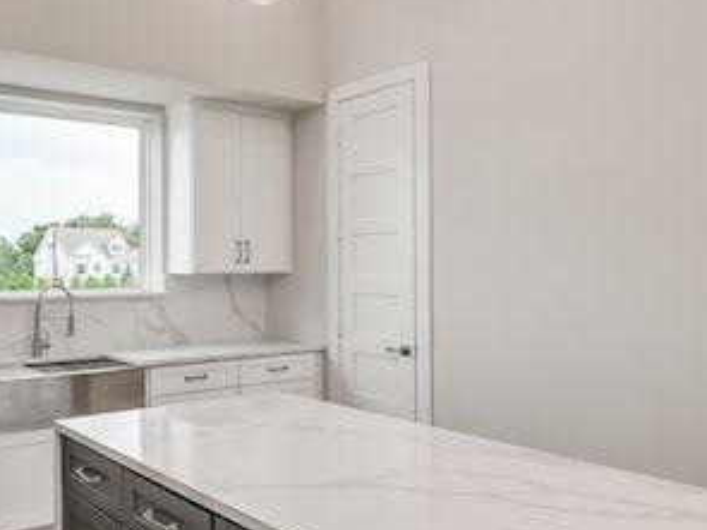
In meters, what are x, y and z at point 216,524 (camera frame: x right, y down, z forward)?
(-0.30, 0.56, 1.53)

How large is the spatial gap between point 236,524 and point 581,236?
240 cm

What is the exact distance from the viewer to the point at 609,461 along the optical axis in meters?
3.32

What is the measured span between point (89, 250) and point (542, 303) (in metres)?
2.60

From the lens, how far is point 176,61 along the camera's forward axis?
3.82m

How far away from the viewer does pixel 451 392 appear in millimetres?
3928

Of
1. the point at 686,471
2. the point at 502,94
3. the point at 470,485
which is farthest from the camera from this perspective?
the point at 502,94

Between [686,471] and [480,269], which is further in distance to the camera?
[480,269]

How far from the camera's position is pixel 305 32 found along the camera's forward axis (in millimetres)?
4520

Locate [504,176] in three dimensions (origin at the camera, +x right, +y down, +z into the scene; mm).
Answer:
(703, -435, 3709)

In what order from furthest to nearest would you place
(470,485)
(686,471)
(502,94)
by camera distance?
(502,94) → (686,471) → (470,485)

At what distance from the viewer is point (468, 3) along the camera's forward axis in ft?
12.6

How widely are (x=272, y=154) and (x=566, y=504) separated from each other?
3529 millimetres

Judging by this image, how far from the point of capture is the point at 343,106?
14.7 ft

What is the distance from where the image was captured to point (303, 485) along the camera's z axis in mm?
1609

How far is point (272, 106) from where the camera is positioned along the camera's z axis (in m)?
4.64

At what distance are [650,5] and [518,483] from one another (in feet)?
7.52

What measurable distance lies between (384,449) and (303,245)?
2930mm

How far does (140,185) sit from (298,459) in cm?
318

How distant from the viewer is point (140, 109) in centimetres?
442

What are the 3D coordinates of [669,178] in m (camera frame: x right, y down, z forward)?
(1.22, -0.35, 3.15)

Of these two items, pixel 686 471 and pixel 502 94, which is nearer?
pixel 686 471
